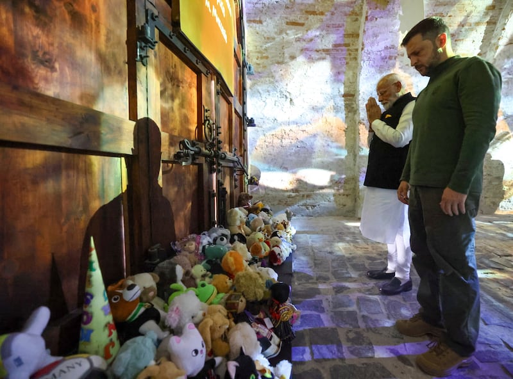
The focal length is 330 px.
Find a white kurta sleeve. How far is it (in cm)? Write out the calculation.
Position in the image: (399, 131)
Endpoints: (381, 139), (414, 105)
Size in the image = √((414 − 381)² + (139 − 105)²) = 47 px
Real size ≈ 31.0 cm
Depth = focal length × real size ÷ size in the image = 330 × 31.0 ÷ 47 = 217.7 cm
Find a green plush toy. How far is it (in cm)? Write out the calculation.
Position in the image: (208, 293)
Endpoints: (197, 287), (220, 300)
Size in the image = √((220 − 197)² + (300 − 287)²) = 26 px
Real size ≈ 13.2 cm
Depth = focal length × real size ÷ size in the image = 330 × 13.2 ÷ 26 = 167.5 cm
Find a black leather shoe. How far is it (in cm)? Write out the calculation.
Position in the image: (396, 287)
Endpoints: (379, 289), (412, 284)
Size in the image = √((412 − 379)² + (289 − 284)²) = 33 px
Real size ≈ 23.2 cm
Depth = focal length × real size ÷ size in the image = 330 × 23.2 ÷ 33 = 232.0 cm
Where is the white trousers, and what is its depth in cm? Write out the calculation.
Position in the image: (388, 228)
Endpoints: (373, 187), (406, 280)
Size in the image = √((406 − 373)² + (280 − 187)²) = 99 px
Real size ≈ 69.7 cm
Depth = focal length × real size ÷ size in the image = 330 × 69.7 ÷ 99 = 232.3 cm
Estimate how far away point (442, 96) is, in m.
1.538
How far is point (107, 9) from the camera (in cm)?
147.0
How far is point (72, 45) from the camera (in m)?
1.302
